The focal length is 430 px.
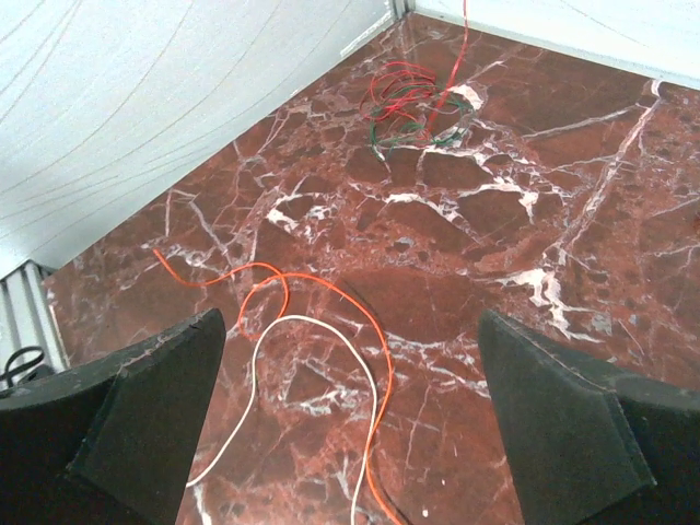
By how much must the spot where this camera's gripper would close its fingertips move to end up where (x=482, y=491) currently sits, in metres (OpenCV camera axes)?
(0.097, 0.141, 0.151)

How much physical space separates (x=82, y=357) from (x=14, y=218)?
241mm

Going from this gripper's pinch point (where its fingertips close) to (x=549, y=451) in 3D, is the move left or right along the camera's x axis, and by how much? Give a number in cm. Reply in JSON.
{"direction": "right", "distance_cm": 4.9}

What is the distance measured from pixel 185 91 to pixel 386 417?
53.1 centimetres

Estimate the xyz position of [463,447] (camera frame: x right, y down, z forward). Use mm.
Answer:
(83, 136, 319)

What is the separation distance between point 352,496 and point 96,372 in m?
0.28

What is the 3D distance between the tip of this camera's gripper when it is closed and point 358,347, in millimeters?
248

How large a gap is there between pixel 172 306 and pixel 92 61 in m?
0.33

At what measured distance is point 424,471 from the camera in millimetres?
317

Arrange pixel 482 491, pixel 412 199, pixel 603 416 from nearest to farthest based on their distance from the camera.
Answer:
pixel 603 416 → pixel 482 491 → pixel 412 199

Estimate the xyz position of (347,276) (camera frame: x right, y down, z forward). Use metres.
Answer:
(-0.006, 0.010, 0.439)

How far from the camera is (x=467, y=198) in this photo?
452mm

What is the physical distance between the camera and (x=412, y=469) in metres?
0.32

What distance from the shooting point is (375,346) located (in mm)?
387

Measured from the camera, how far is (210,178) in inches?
23.63

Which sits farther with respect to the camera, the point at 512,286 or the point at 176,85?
the point at 176,85

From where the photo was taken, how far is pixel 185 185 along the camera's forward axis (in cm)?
60.8

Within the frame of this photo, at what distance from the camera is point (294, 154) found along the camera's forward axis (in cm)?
57.6

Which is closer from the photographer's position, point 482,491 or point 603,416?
point 603,416

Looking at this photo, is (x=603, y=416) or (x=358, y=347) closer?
(x=603, y=416)

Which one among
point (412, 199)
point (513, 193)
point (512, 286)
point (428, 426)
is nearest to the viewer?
point (428, 426)

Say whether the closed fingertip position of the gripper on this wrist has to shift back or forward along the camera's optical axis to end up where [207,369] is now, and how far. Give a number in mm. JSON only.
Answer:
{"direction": "back", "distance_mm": 18}

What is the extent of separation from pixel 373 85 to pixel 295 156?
0.16 meters

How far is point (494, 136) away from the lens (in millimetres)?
491

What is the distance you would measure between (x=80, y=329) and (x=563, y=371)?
1.834 ft

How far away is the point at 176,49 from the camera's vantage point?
0.58 meters

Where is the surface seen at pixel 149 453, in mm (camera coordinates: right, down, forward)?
(-45, 42, 95)
